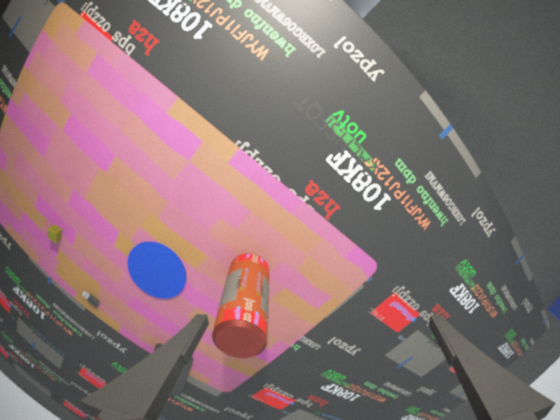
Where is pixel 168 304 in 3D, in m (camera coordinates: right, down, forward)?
(-0.172, 0.142, 0.393)

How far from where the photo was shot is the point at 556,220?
1.375 meters

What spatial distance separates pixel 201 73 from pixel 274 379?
49.4 centimetres

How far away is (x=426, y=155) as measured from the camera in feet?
1.043

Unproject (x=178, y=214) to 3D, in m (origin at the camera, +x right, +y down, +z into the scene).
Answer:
(-0.129, 0.006, 0.344)

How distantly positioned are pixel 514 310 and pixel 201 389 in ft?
2.177

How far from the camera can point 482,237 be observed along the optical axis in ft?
1.177

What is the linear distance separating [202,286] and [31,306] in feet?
1.418

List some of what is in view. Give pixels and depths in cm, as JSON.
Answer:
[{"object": "cube", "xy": [54, 234], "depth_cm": 33.5}, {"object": "coaster", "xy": [157, 269], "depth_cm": 36.7}, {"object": "USB stick", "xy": [91, 298], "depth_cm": 38.5}, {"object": "can", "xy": [243, 308], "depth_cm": 25.5}]

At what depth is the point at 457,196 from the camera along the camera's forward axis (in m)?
0.336

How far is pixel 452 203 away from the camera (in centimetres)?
34.0

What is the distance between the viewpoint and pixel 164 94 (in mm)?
294

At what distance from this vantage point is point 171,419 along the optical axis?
52.2cm

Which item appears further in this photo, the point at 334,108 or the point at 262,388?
the point at 262,388

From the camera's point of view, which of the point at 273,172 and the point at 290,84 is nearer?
the point at 290,84

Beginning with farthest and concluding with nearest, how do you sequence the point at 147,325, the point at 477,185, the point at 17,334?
the point at 17,334
the point at 147,325
the point at 477,185

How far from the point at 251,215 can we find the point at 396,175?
0.610 feet

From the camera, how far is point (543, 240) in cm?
142.7
